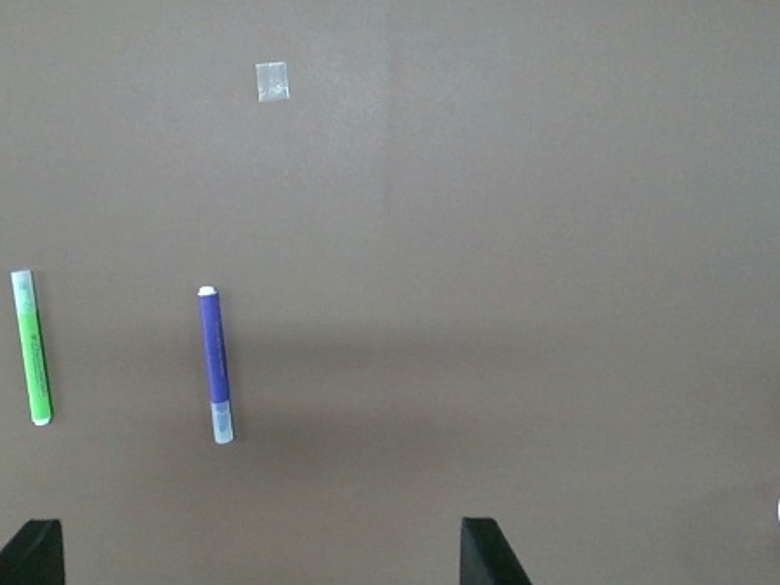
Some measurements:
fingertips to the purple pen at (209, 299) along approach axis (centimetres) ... 39.1
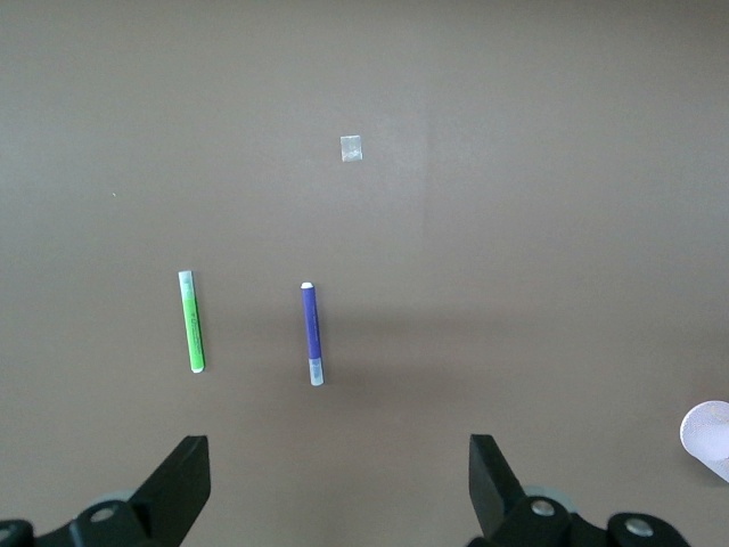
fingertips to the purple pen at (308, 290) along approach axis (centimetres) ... 39.1
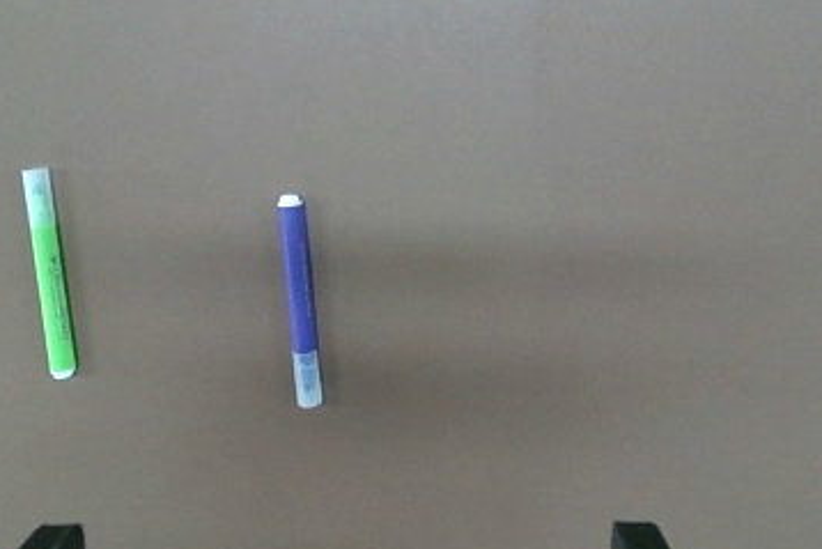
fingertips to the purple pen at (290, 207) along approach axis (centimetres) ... 37.4
